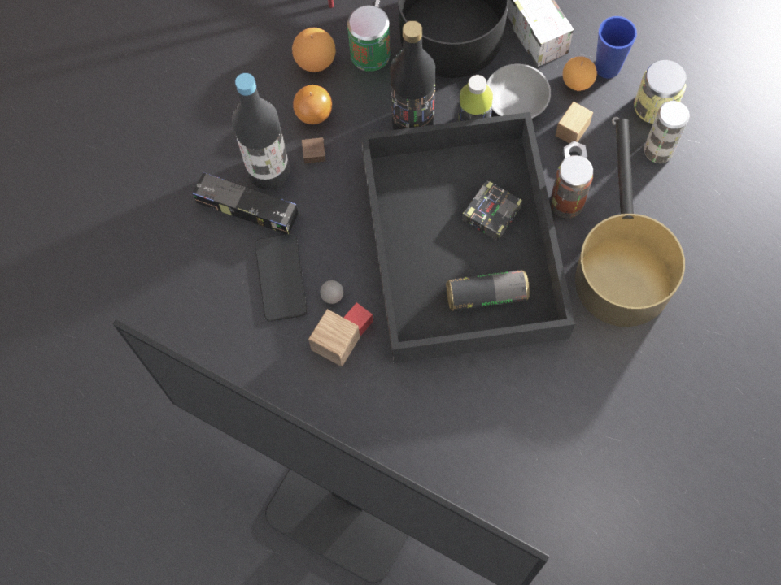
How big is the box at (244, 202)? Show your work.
Real size ≈ 18.6 cm
Endpoints: (196, 186), (294, 220)
Size in the image = √((294 - 196)² + (220 - 186)²) = 104 px
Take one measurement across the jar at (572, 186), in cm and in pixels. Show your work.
Real size ≈ 5.7 cm
Endpoints: (554, 181), (587, 191)
Size in the image = √((587 - 554)² + (191 - 181)²) = 34 px
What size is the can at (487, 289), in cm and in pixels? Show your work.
Real size ≈ 13.5 cm
Endpoints: (448, 295), (528, 284)
Size in the image = √((528 - 448)² + (295 - 284)²) = 81 px
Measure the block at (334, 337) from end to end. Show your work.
Real size ≈ 7.2 cm
Endpoints: (323, 356), (345, 319)
Size in the image = √((345 - 323)² + (356 - 319)²) = 43 px
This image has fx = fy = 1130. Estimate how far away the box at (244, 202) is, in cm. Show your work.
Distance = focal length × real size / size in the image = 1130 × 18.6 / 104 = 202.1 cm
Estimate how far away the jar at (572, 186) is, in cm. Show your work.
Distance = focal length × real size / size in the image = 1130 × 5.7 / 34 = 189.4 cm
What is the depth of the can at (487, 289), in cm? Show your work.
Distance = focal length × real size / size in the image = 1130 × 13.5 / 81 = 188.3 cm
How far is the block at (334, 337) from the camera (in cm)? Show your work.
Distance = focal length × real size / size in the image = 1130 × 7.2 / 43 = 189.2 cm
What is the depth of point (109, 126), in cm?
207.8
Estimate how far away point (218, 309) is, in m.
1.943
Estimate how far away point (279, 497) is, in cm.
181.4
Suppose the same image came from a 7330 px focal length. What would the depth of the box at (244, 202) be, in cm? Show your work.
Distance = focal length × real size / size in the image = 7330 × 18.6 / 104 = 1310.9 cm
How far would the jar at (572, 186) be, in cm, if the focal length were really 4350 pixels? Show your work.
Distance = focal length × real size / size in the image = 4350 × 5.7 / 34 = 729.3 cm
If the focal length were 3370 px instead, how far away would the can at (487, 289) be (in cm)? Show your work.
Distance = focal length × real size / size in the image = 3370 × 13.5 / 81 = 561.7 cm
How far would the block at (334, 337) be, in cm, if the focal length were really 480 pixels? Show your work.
Distance = focal length × real size / size in the image = 480 × 7.2 / 43 = 80.4 cm
